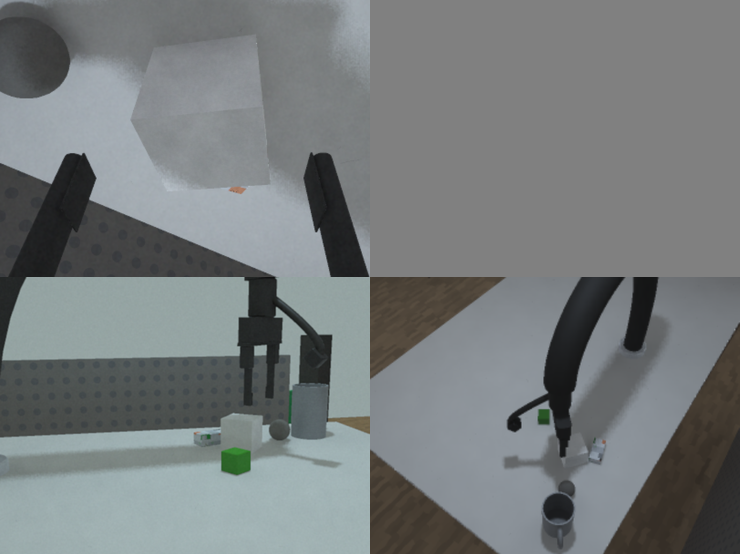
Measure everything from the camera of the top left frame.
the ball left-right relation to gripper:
Left.
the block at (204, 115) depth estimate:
14.3 centimetres.
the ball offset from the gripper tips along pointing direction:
5.8 centimetres.
